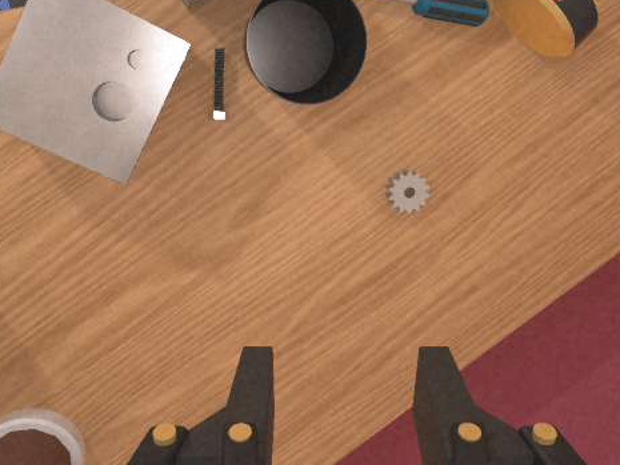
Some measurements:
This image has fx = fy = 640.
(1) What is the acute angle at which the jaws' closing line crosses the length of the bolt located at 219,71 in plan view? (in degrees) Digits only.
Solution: 87
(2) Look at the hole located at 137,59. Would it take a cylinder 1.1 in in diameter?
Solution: No
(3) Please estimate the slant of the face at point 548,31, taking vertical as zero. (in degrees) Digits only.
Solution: 0
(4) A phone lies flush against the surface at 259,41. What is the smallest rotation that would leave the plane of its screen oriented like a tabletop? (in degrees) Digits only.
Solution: 0
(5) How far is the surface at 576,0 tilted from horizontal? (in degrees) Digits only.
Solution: 2
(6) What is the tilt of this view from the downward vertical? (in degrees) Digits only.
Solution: 18
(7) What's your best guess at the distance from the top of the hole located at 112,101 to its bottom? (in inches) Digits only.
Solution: 1.1
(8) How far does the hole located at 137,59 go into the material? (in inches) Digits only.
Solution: 0.8
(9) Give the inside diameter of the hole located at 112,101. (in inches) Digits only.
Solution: 1.1
